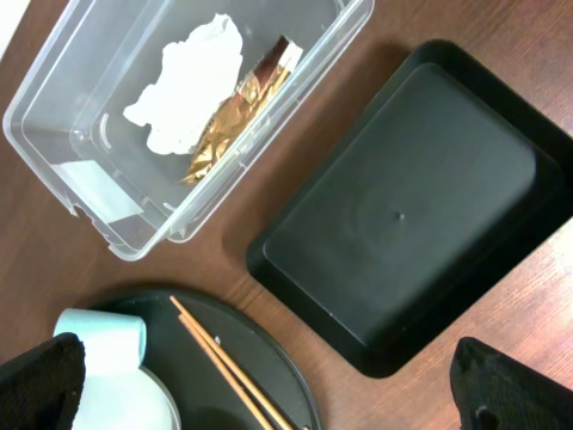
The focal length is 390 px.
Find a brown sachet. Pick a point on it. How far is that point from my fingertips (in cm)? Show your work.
Where the fingertips would meet: pixel (264, 355), depth ~ 9.5 cm
Brown sachet: pixel (238, 111), depth ~ 37.4 cm
Ahead = object depth - fingertip depth = 37.4 - 9.5 = 27.9 cm
Right of the fingertips ~ -2.6 cm
Down from the fingertips ~ -13.3 cm
Straight-line distance = sqrt(ahead**2 + right**2 + down**2) = sqrt(27.9**2 + (-2.6)**2 + (-13.3)**2) = 31.0 cm
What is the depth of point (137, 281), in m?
0.470
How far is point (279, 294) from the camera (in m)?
0.412
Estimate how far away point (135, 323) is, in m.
0.441
